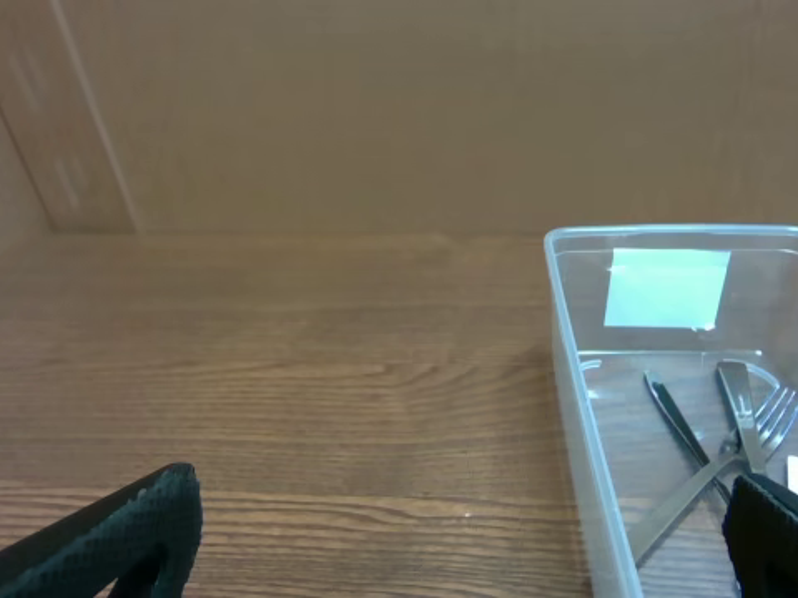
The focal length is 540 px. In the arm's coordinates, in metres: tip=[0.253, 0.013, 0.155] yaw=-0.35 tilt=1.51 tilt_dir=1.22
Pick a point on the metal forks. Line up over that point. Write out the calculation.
Metal forks: pixel (742, 404)
Going straight down, the gripper lands: below the picture
Offset right in the picture ≈ 0.180 m
Offset up in the picture ≈ 0.209 m
Picture right, in the arm's axes = (cos(yaw), sin(yaw)) = (cos(-0.35), sin(-0.35)) = (0.939, -0.343)
Picture up, in the arm's axes = (-sin(yaw), cos(yaw)) = (0.343, 0.939)
Move = offset right × picture right + offset up × picture up = 0.180 × (0.939, -0.343) + 0.209 × (0.343, 0.939) = (0.241, 0.135) m
New position = tip + move = (0.253, 0.013) + (0.241, 0.135) = (0.494, 0.148) m
Length of the move = √(0.241² + 0.135²) = 0.276 m
Lined up to begin with (within 0.02 m)? 0.276 ≥ 0.02, so no
